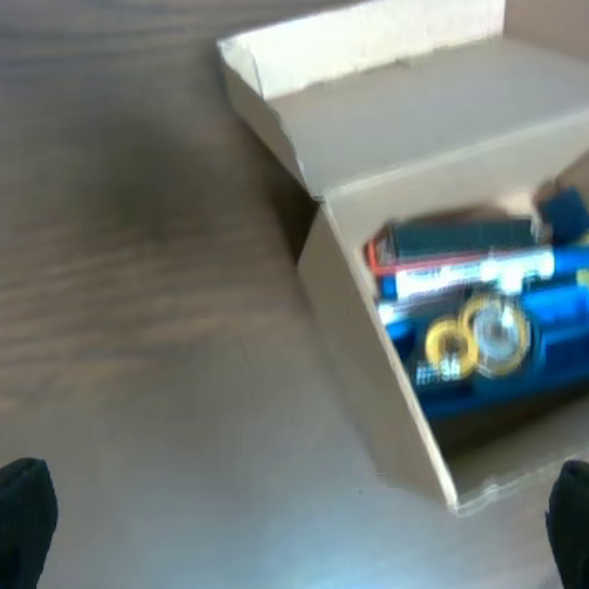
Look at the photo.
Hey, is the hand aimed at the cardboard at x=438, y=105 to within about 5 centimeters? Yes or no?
no
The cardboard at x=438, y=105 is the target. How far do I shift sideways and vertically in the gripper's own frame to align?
7.6 centimeters right and 3.9 centimeters up
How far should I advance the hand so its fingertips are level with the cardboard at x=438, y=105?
23.4 centimeters
